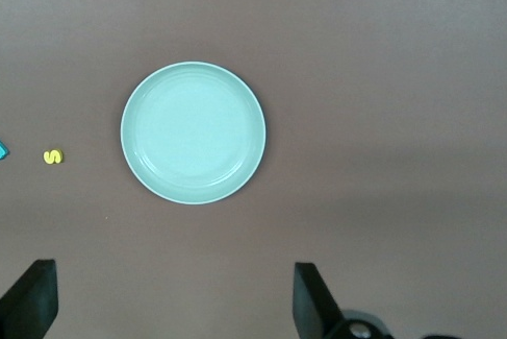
> Looking at this frame, how far are the fingertips from the blue plate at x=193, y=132?
a) 0.203 m
b) 0.409 m
b
